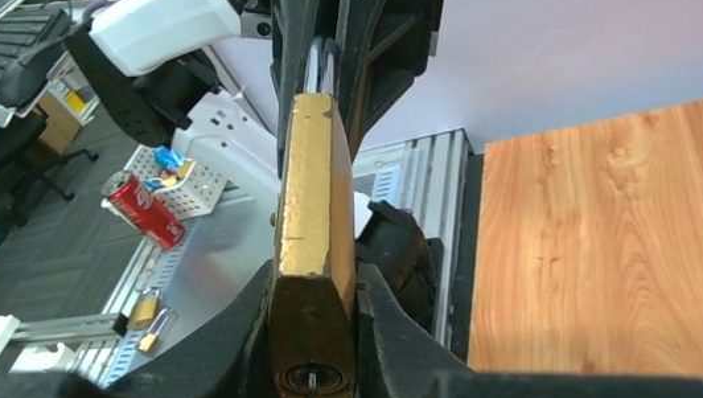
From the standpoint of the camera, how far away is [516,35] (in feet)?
2.345

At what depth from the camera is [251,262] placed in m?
0.837

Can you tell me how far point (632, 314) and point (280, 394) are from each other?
0.515 meters

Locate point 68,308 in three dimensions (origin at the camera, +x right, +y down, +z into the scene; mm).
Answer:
(-1264, 489, 2510)

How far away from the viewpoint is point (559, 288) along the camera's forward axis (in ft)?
1.929

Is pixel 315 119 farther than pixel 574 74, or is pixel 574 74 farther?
pixel 574 74

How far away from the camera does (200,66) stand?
0.527 m

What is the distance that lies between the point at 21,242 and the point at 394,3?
363.4 centimetres

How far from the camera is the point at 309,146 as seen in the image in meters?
0.116

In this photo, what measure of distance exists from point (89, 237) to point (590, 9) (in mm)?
2800

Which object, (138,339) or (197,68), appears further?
(138,339)

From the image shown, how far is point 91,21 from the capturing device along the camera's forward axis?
45.1 centimetres

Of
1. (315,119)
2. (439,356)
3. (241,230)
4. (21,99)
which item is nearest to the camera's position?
(439,356)

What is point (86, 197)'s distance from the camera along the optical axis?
10.760ft

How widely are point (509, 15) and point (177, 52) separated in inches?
17.29

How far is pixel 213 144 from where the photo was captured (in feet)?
1.688

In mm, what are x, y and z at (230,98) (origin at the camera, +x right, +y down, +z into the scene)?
(-114, -94, 534)

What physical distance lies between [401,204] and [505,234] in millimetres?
164

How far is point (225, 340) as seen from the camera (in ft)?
0.299

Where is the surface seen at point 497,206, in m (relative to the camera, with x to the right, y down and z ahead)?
(0.180, 0.010, 0.705)

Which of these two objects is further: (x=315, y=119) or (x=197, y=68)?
(x=197, y=68)

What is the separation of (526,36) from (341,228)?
2.220ft

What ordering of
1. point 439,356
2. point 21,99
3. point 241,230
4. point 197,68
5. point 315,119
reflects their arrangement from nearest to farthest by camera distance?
point 439,356
point 315,119
point 197,68
point 21,99
point 241,230
